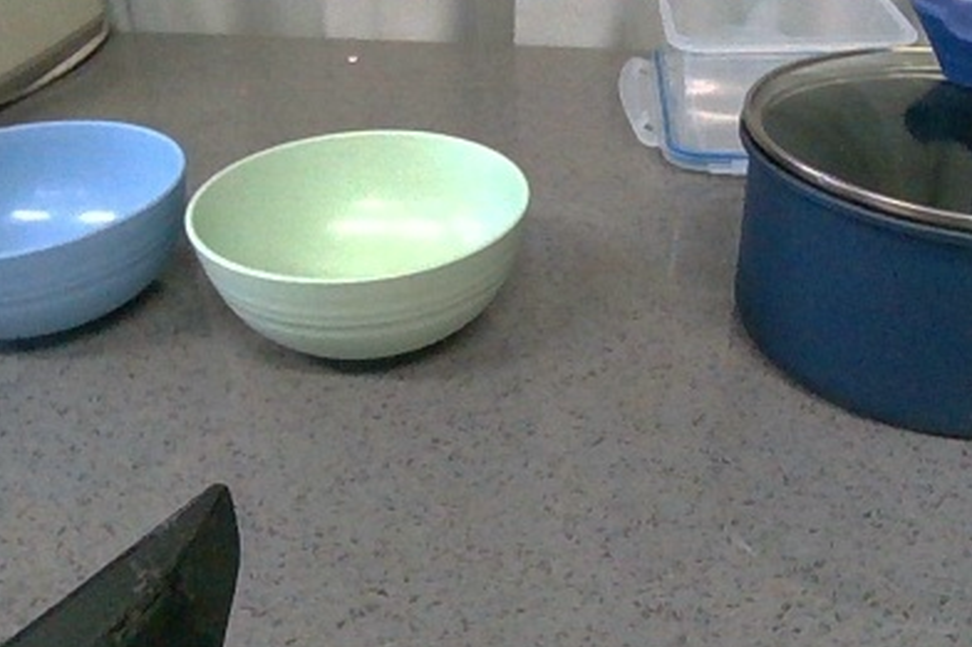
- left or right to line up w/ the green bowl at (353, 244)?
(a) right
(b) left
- b
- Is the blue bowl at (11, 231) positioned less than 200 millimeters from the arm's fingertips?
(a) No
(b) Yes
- a
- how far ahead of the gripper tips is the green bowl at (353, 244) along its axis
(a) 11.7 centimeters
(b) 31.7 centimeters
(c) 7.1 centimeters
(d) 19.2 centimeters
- b
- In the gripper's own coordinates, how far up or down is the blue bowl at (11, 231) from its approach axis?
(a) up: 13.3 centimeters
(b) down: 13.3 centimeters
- b
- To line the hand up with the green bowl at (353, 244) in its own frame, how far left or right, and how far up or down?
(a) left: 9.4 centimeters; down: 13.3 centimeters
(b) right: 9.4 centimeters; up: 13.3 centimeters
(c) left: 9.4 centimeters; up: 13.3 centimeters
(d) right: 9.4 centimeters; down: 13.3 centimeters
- a
